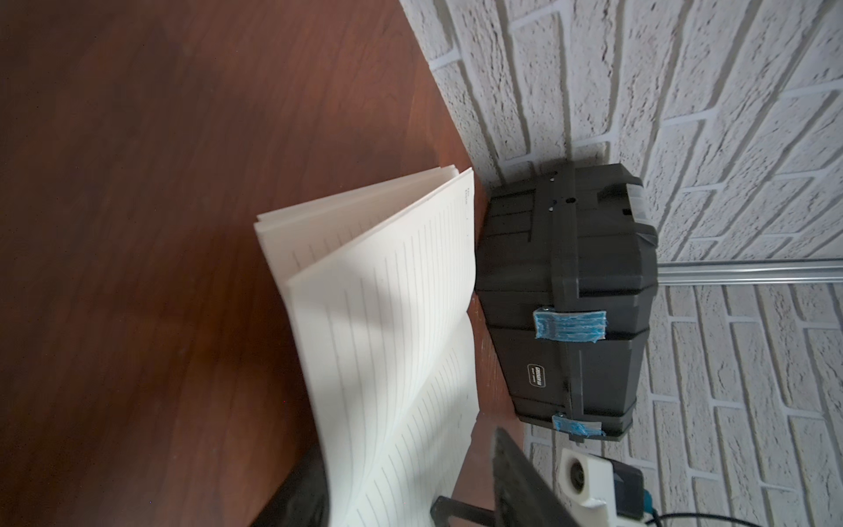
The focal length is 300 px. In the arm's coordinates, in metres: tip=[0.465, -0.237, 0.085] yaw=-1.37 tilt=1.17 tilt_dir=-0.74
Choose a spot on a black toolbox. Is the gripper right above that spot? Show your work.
Black toolbox: at (566, 251)
Going straight down, the gripper lands at: (275, 406)
Error right in the image ≈ 0.237 m
Error up in the image ≈ 0.088 m
Image right, in the arm's axes = (cos(yaw), sin(yaw)) = (cos(-1.37), sin(-1.37)) = (0.199, -0.980)
Image up, in the arm's axes = (-sin(yaw), cos(yaw)) = (0.980, 0.199)
Move = error right × image right + error up × image up = 0.237 × (0.199, -0.980) + 0.088 × (0.980, 0.199) = (0.133, -0.215) m
Target = tip + move = (0.465, -0.237) + (0.133, -0.215) = (0.598, -0.452) m
Distance to move = √(0.133² + (-0.215)²) = 0.253 m
Lined up (within 0.02 m)? 0.253 ≥ 0.02, so no
